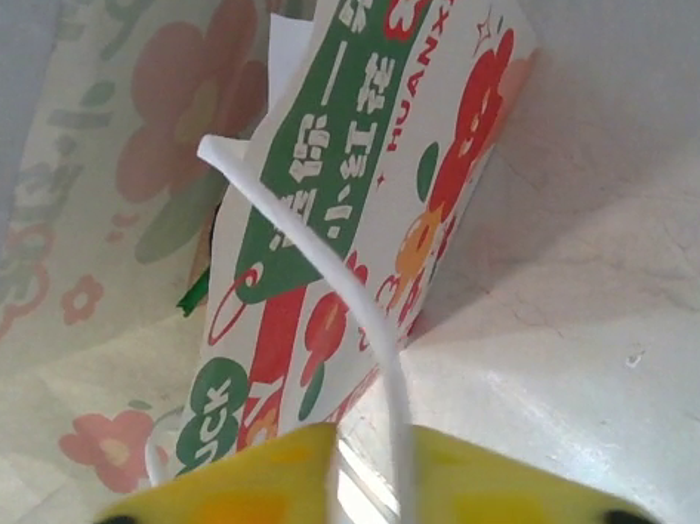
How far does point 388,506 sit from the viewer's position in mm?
392

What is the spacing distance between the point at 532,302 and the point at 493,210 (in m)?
0.060

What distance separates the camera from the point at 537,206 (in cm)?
32.8

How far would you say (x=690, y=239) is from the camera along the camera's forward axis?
27.3cm

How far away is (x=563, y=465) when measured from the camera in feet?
1.017

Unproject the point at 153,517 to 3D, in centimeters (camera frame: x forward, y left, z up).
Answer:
(6.5, 2.2, -2.8)

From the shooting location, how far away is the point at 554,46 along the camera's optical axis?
0.324 meters

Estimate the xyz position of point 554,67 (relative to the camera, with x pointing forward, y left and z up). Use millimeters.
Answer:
(324, -116, 111)

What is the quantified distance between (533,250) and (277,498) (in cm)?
28.4

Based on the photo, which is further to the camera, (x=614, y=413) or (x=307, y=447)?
(x=614, y=413)

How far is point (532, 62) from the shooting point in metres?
0.325

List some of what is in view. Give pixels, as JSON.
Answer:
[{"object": "thin white handle", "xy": [400, 395]}]

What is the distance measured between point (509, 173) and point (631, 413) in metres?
0.145

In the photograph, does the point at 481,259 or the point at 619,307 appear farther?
the point at 481,259

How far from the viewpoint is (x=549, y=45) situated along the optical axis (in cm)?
32.6

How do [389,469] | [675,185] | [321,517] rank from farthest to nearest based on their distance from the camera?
[389,469] → [675,185] → [321,517]

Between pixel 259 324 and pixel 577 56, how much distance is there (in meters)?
0.257

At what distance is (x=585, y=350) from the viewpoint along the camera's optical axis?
1.005ft
